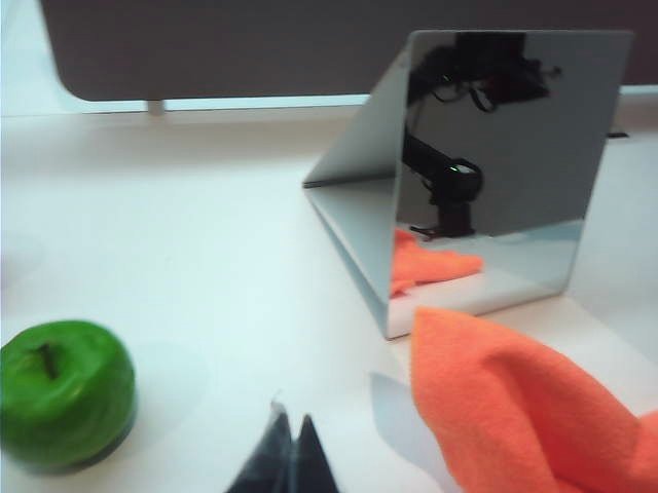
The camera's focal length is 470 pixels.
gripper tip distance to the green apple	21.2 cm.
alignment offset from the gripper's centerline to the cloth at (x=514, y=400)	10.3 cm right, 11.4 cm down.
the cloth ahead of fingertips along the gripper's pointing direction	11.6 cm.
